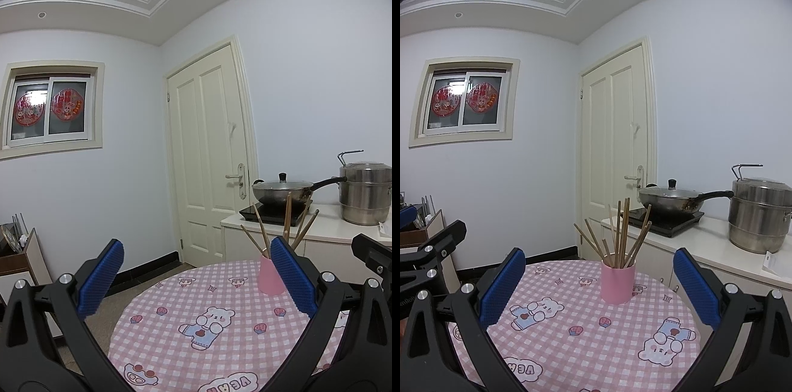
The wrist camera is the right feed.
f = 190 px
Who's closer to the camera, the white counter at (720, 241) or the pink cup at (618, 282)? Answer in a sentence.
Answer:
The pink cup is closer.
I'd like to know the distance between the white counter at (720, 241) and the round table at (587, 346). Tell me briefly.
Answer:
Straight line: 58.2 cm.
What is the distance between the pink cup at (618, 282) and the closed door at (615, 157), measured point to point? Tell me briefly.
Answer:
Roughly 119.7 cm in a straight line.
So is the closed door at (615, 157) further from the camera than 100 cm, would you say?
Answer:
Yep
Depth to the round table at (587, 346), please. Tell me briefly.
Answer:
26.8 cm.
